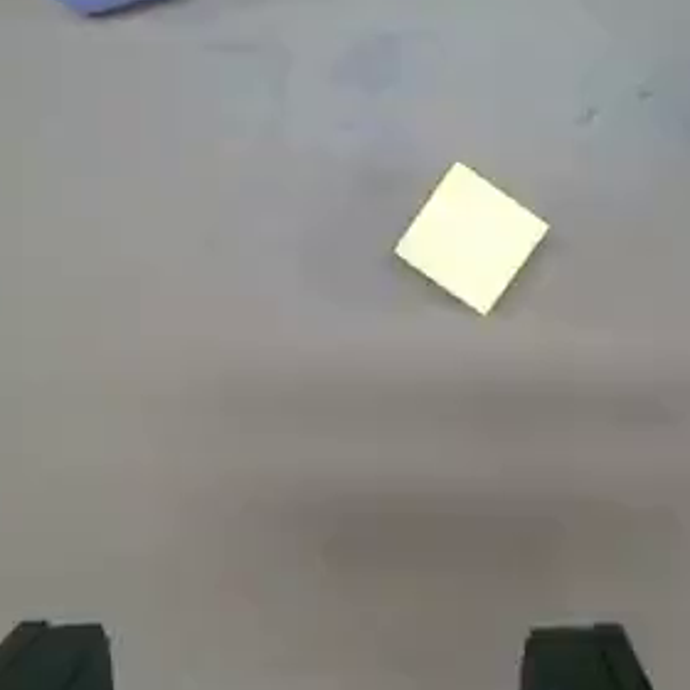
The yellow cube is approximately 6 cm in width.
